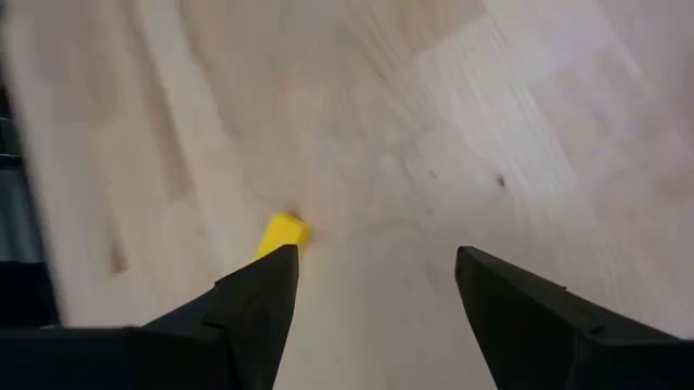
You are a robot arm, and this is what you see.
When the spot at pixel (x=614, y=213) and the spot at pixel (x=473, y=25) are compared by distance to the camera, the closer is the spot at pixel (x=614, y=213).
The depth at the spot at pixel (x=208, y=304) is 0.065 meters.
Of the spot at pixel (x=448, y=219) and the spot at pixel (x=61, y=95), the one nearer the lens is the spot at pixel (x=448, y=219).
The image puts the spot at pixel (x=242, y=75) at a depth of 0.259 meters.
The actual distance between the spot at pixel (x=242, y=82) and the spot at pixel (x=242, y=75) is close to 0.006 meters.
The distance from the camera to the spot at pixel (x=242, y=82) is 0.259 meters.
